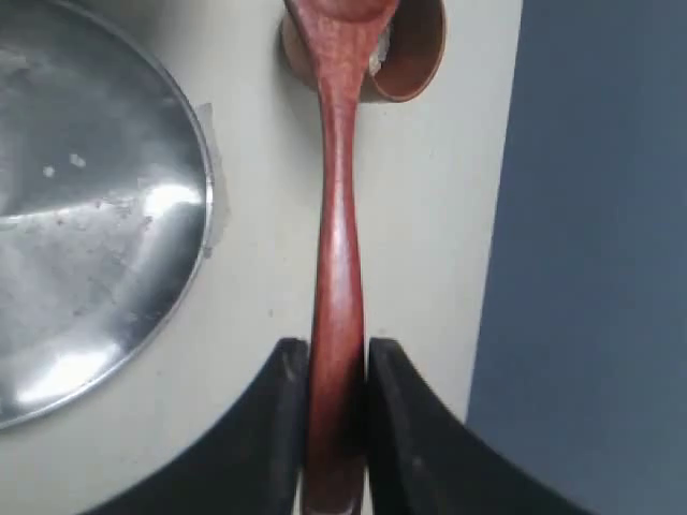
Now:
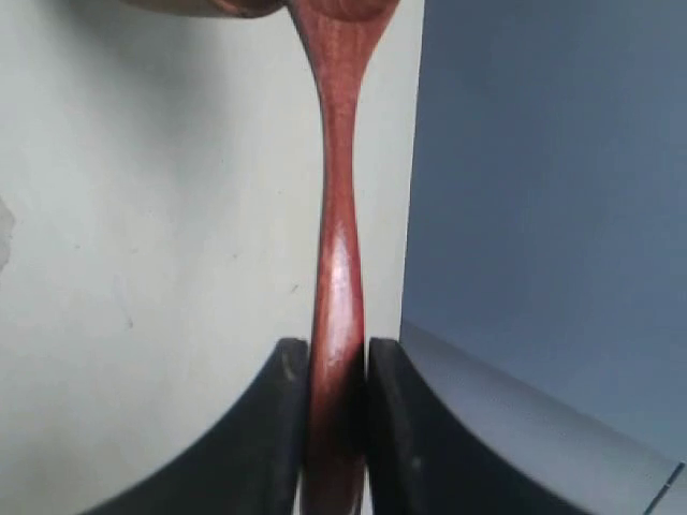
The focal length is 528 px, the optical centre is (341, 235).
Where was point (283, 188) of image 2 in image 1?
[388, 250]
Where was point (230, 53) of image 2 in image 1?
[367, 146]
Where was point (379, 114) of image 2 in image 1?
[466, 211]
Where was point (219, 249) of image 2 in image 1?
hidden
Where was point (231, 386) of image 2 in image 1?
hidden
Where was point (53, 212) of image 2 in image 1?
[252, 224]
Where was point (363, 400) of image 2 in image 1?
on the gripper
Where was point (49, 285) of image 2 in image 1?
[238, 272]
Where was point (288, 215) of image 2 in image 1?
[388, 272]
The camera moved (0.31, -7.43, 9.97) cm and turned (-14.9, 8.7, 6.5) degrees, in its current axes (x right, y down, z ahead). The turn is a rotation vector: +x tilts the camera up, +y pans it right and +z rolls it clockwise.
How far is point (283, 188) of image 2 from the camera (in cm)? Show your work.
In image 1: (388, 250)
Lens distortion: small
Without the rotation = (388, 250) rotated by (14.9, -8.7, -6.5) degrees = (301, 110)
Parallax in y = 110 - 188 = -78 px
Pixels from centre = 110 - 235 = -125 px
Depth = (focal length * move down - pixels from centre * move ahead) / parallax = (528 * (-7.43) - (-125) * 9.97) / (-78) = (-3923.04 - (-1246.25)) / (-78) = -2676.79 / (-78) = 34.3 cm
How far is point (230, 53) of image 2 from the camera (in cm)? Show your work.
In image 1: (367, 146)
Lens distortion: small
Without the rotation = (367, 146) rotated by (14.9, -8.7, -6.5) degrees = (266, -4)
Parallax in y = -4 - 53 = -57 px
Pixels from centre = -4 - 235 = -239 px
Depth = (focal length * move down - pixels from centre * move ahead) / parallax = (528 * (-7.43) - (-239) * 9.97) / (-57) = (-3923.04 - (-2382.83)) / (-57) = -1540.21 / (-57) = 27.0 cm
